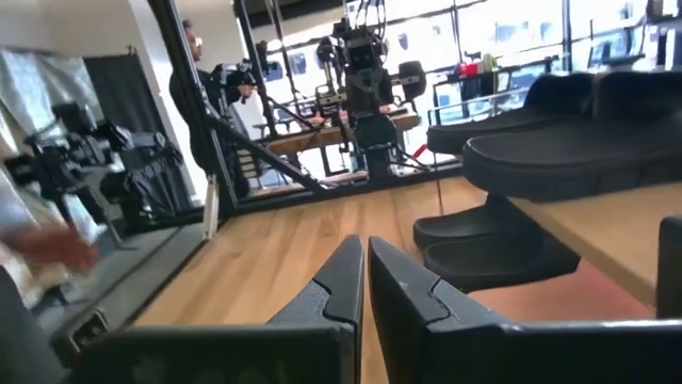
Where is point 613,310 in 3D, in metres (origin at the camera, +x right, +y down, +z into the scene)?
(0.222, 0.096, 0.278)

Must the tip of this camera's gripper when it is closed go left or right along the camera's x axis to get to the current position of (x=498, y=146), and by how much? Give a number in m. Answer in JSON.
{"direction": "right", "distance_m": 0.107}

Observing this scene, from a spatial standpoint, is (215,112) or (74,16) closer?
(215,112)

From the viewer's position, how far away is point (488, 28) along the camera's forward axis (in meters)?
3.759

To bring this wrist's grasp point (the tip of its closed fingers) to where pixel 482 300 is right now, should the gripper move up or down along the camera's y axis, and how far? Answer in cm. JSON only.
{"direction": "down", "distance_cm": 8.3}

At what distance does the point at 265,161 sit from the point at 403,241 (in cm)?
41.4

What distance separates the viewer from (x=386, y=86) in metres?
0.564

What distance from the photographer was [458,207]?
59.5 centimetres

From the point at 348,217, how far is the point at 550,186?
0.468 metres

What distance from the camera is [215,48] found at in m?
3.527

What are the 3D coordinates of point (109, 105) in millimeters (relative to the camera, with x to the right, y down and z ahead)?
(-2259, -857, 3378)

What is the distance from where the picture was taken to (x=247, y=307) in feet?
1.457

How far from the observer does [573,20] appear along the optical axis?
11.717ft

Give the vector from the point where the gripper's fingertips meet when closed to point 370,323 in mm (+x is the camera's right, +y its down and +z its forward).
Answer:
(23, 120, 257)

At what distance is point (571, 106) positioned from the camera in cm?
31.8

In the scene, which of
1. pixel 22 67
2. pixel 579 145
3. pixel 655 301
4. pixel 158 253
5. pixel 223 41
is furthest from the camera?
pixel 223 41

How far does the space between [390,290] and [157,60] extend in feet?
13.490

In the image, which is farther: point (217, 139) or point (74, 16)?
point (74, 16)

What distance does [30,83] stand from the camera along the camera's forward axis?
2.805m

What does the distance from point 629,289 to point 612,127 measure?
0.546ft

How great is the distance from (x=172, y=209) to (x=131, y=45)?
11.066ft

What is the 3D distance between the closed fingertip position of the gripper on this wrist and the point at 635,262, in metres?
0.129

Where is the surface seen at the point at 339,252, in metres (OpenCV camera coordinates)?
(0.000, 0.016, 0.091)

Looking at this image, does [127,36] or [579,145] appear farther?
[127,36]

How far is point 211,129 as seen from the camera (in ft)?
2.533

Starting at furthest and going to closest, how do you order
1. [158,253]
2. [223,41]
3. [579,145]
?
[223,41], [158,253], [579,145]

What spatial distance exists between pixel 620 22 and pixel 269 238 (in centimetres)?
450.0
